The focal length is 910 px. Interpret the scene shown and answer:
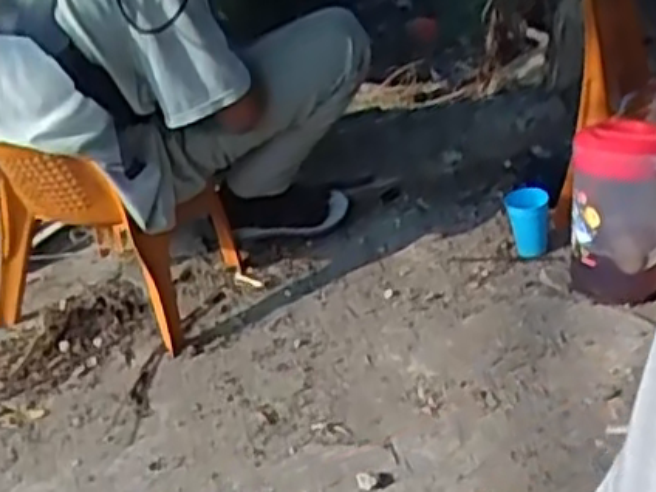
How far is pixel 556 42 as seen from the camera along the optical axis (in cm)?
211.6

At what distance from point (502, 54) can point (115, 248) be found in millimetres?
1150

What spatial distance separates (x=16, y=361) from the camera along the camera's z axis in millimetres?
1516

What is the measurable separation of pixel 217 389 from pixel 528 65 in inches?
51.41

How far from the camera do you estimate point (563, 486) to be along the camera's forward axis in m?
1.157

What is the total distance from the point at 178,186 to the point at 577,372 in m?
0.688

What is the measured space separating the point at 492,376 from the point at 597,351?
0.551 ft

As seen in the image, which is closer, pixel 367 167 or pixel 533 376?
pixel 533 376

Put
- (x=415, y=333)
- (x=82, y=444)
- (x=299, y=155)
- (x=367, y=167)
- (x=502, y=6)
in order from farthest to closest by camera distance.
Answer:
(x=502, y=6) > (x=367, y=167) > (x=299, y=155) > (x=415, y=333) > (x=82, y=444)

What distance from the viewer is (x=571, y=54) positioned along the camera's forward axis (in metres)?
2.061

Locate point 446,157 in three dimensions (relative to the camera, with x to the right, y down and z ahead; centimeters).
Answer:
(25.8, -19.4, 198.7)

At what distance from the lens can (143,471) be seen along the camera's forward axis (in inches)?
49.32

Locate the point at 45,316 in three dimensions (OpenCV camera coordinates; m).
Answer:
(-0.482, 0.120, 1.559)

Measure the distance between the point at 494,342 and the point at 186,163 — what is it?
22.37 inches

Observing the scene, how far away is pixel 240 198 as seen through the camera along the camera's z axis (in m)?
1.736

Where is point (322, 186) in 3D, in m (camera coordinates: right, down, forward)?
(-0.011, -0.119, 1.819)

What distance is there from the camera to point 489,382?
4.491 feet

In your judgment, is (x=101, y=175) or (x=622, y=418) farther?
(x=101, y=175)

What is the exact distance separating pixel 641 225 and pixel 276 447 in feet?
2.237

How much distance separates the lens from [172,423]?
1.350 meters

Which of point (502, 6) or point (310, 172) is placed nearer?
point (310, 172)

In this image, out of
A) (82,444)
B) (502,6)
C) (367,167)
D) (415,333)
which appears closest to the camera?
(82,444)

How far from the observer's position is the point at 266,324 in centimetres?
156.3
